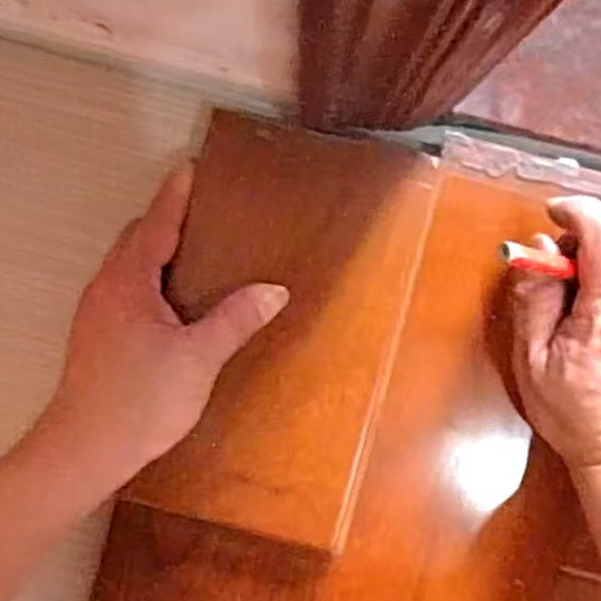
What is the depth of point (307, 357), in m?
0.396
